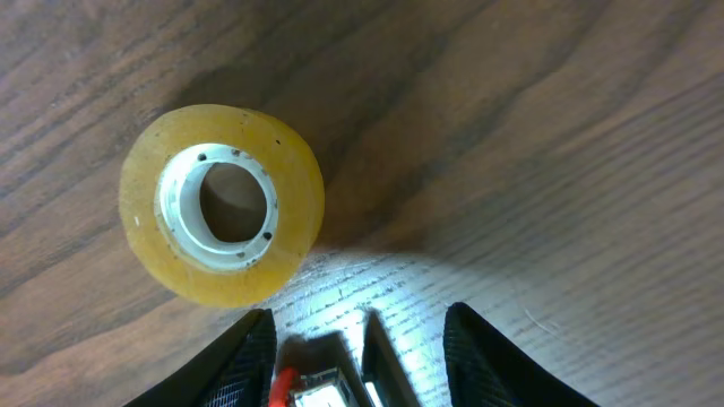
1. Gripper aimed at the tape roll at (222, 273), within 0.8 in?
No.
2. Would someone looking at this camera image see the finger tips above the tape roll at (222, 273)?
No.
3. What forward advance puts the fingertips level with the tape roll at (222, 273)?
Around 1.3 cm.
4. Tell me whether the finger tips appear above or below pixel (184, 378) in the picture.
Above.
